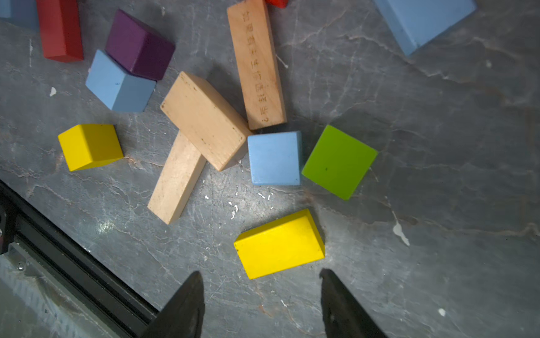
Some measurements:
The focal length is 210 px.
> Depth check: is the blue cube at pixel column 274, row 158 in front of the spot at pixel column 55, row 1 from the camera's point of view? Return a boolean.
true
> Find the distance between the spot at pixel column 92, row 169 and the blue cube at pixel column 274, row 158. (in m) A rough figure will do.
0.20m
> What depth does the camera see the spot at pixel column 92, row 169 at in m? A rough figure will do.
0.20m
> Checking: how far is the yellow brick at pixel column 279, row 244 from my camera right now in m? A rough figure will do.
0.15m
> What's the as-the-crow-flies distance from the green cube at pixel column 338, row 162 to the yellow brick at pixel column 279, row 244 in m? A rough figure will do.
0.07m
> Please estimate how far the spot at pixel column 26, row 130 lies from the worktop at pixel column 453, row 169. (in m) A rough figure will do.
0.39m
